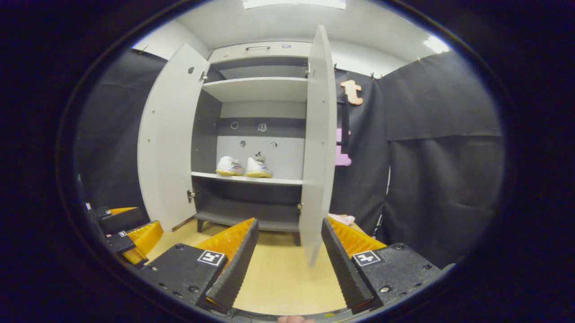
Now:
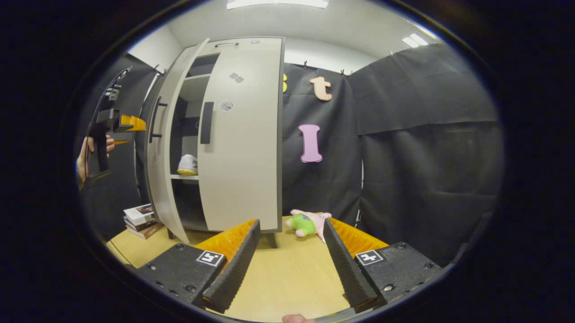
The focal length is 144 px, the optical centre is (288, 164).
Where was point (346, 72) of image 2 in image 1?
[375, 76]
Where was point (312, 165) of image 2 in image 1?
[341, 168]
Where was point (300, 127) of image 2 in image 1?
hidden
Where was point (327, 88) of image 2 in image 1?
[357, 91]
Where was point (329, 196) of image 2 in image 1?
[355, 199]
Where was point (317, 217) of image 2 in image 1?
[341, 219]
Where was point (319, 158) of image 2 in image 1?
[348, 161]
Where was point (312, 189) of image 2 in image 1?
[339, 192]
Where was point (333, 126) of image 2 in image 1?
[364, 131]
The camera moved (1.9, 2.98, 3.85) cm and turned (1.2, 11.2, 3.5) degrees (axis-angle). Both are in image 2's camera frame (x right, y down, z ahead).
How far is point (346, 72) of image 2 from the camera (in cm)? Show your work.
Match in image 1: (375, 76)
Lens distortion: too large to triangulate
Estimated depth ≈ 101.3 cm
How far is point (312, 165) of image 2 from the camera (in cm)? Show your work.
Match in image 1: (341, 168)
Lens distortion: small
Without the rotation = (341, 168) rotated by (-1.2, -11.2, -3.5) degrees = (311, 169)
Shift in y = 169 - 165 = 4 px, too small to triangulate
Estimated depth ≈ 98.9 cm
